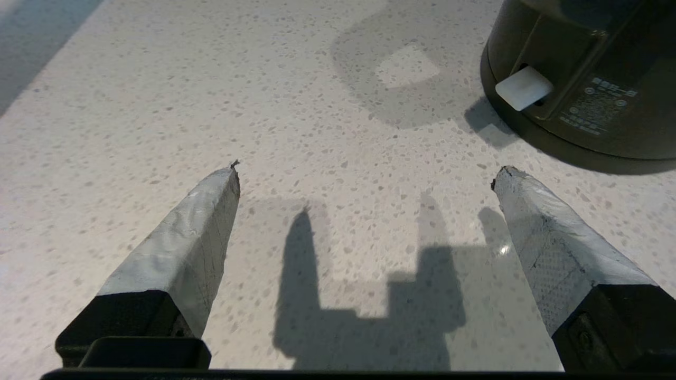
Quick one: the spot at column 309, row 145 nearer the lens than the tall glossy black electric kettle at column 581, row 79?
nope
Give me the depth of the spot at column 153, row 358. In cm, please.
About 6.1 centimetres.
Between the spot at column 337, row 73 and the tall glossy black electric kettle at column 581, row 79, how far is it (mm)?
I'd say 144 millimetres.
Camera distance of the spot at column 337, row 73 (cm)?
The spot at column 337, row 73 sits about 24.0 centimetres away.
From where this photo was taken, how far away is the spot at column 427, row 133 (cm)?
Somewhere near 21.1 centimetres.
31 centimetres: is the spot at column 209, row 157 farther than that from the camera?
nope
